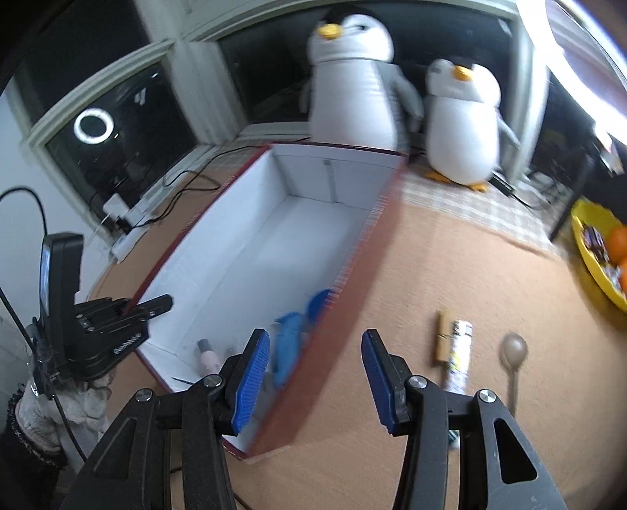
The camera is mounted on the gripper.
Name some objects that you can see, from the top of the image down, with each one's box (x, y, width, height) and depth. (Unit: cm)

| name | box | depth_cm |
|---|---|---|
| penguin plush toy | [425, 59, 95, 132] | 24.0 |
| white power strip | [111, 225, 39, 39] | 39.8 |
| pink bottle | [198, 339, 25, 38] | 23.4 |

